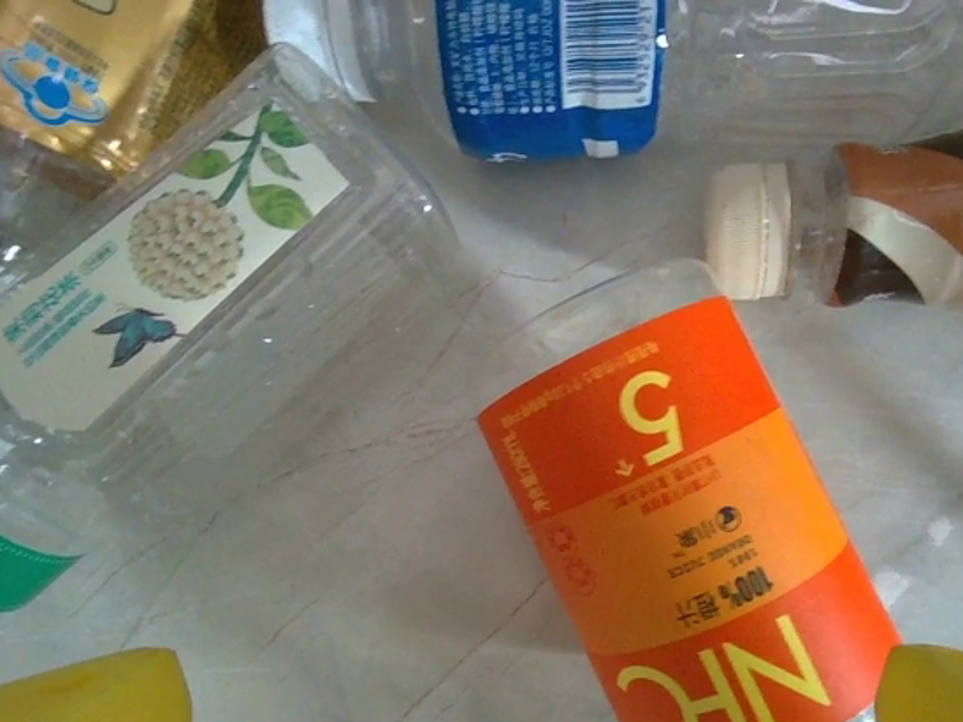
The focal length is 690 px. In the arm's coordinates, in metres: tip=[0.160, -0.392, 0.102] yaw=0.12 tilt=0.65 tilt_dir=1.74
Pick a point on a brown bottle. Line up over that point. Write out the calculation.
Brown bottle: at (958, 231)
Spot straight below the gripper: (543, 627)
Error right in the picture ≈ 0.088 m
Error up in the picture ≈ 0.082 m
Picture right, in the arm's axes = (cos(yaw), sin(yaw)) = (cos(0.12), sin(0.12)) = (0.993, 0.120)
Picture up, in the arm's axes = (-sin(yaw), cos(yaw)) = (-0.120, 0.993)
Move = error right × picture right + error up × picture up = 0.088 × (0.993, 0.120) + 0.082 × (-0.120, 0.993) = (0.078, 0.092) m
Goal = tip + move = (0.160, -0.392) + (0.078, 0.092) = (0.238, -0.300) m
Length of the move = √(0.078² + 0.092²) = 0.121 m
Lined up to begin with (within 0.02 m)? 0.121 ≥ 0.02, so no
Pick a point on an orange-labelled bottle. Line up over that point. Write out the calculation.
Orange-labelled bottle: at (695, 563)
Spot straight below the gripper: (543, 627)
Error right in the picture ≈ 0.027 m
Error up in the picture ≈ 0.015 m
Picture right, in the arm's axes = (cos(yaw), sin(yaw)) = (cos(0.12), sin(0.12)) = (0.993, 0.120)
Picture up, in the arm's axes = (-sin(yaw), cos(yaw)) = (-0.120, 0.993)
Move = error right × picture right + error up × picture up = 0.027 × (0.993, 0.120) + 0.015 × (-0.120, 0.993) = (0.025, 0.018) m
Goal = tip + move = (0.160, -0.392) + (0.025, 0.018) = (0.185, -0.374) m
Length of the move = √(0.025² + 0.018²) = 0.031 m
Lined up to begin with (within 0.02 m)? 0.031 ≥ 0.02, so no
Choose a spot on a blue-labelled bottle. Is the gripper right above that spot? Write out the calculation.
Blue-labelled bottle: at (554, 60)
Spot straight below the gripper: (543, 627)
Error right in the picture ≈ 0.005 m
Error up in the picture ≈ 0.116 m
Picture right, in the arm's axes = (cos(yaw), sin(yaw)) = (cos(0.12), sin(0.12)) = (0.993, 0.120)
Picture up, in the arm's axes = (-sin(yaw), cos(yaw)) = (-0.120, 0.993)
Move = error right × picture right + error up × picture up = 0.005 × (0.993, 0.120) + 0.116 × (-0.120, 0.993) = (-0.009, 0.116) m
Goal = tip + move = (0.160, -0.392) + (-0.009, 0.116) = (0.151, -0.276) m
Length of the move = √((-0.009)² + 0.116²) = 0.116 m
Lined up (within 0.02 m)? 0.116 ≥ 0.02, so no
